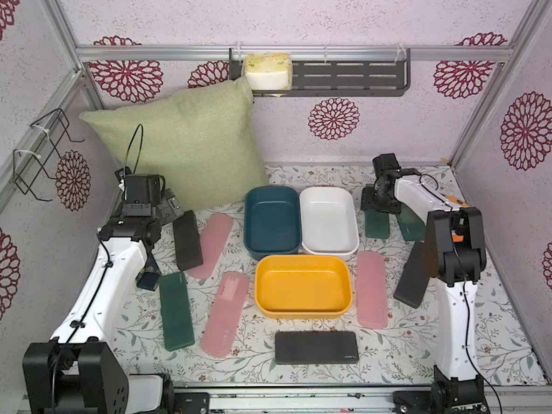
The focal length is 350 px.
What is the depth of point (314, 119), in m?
1.156
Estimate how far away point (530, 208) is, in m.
0.931
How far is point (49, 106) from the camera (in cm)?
85.7
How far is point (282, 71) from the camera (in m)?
0.916
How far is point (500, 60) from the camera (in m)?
0.969
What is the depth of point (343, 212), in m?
1.106
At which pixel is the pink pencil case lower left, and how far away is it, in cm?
(221, 325), 87.6 cm
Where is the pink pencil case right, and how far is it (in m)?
(371, 306), 0.908 m
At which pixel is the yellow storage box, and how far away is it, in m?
(287, 286), 0.947 m
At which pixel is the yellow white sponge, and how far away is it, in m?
(268, 71), 0.917 m
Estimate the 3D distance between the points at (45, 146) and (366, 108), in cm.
90.2
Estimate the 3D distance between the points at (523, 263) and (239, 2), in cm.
102.1
